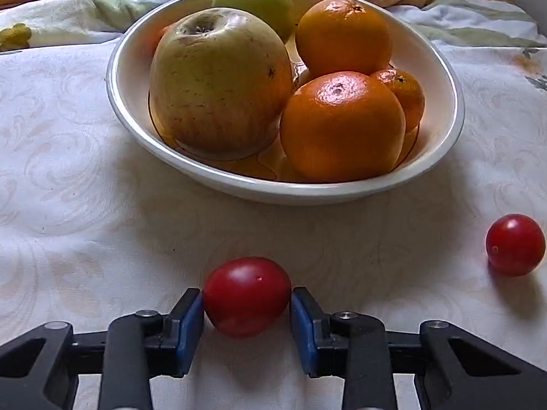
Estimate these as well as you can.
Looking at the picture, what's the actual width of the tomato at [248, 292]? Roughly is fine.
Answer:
3 cm
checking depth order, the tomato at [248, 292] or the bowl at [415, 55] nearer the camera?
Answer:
the tomato
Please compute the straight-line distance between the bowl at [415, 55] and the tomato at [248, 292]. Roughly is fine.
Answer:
19 cm
